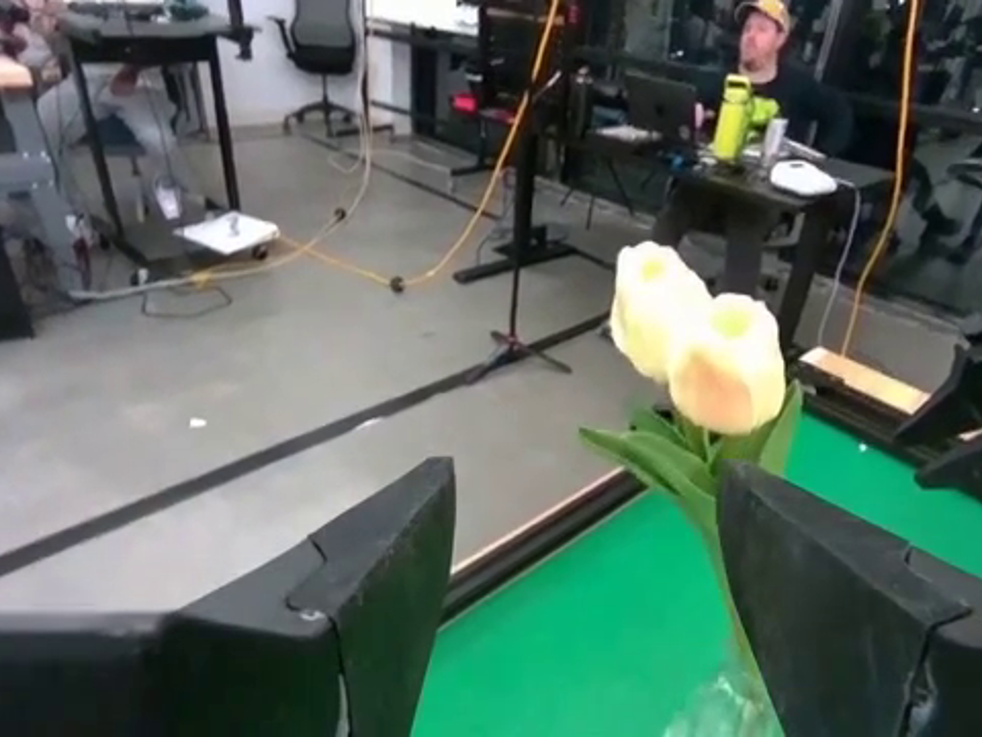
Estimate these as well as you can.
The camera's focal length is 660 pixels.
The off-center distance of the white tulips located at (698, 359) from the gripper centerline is 4 centimeters to the right.
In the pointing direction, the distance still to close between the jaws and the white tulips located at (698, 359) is 8 centimeters.
